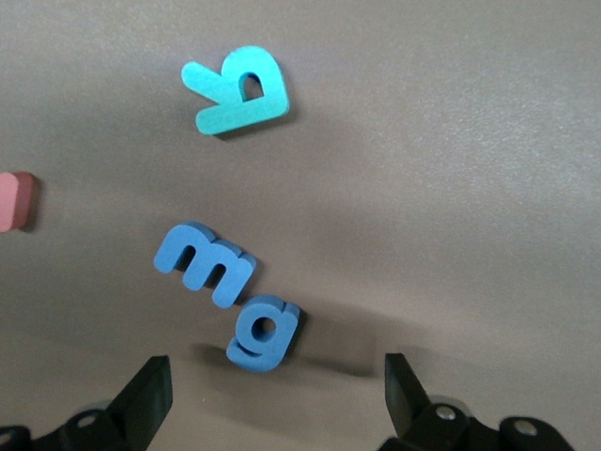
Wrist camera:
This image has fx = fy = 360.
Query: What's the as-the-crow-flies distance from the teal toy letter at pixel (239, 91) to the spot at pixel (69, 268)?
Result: I get 10.7cm.
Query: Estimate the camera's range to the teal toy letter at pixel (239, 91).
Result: 12.7cm, roughly.
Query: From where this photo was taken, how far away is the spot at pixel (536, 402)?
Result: The camera is 15.5cm from the spot at pixel (536, 402).
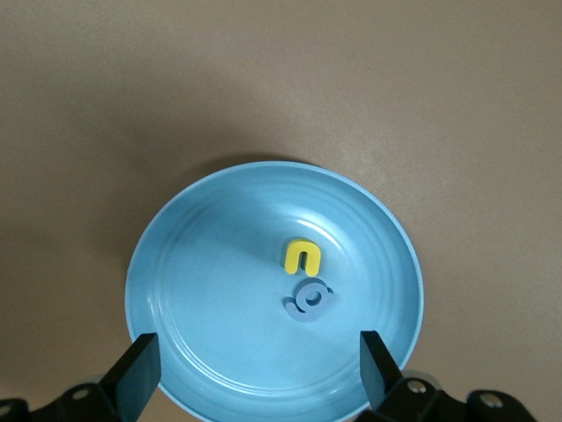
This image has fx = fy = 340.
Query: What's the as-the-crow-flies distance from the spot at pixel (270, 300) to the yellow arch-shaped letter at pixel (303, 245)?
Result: I get 4.8cm.
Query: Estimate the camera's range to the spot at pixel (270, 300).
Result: 24.2cm, roughly.
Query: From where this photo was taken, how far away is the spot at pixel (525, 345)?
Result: The camera is 26.1cm from the spot at pixel (525, 345).
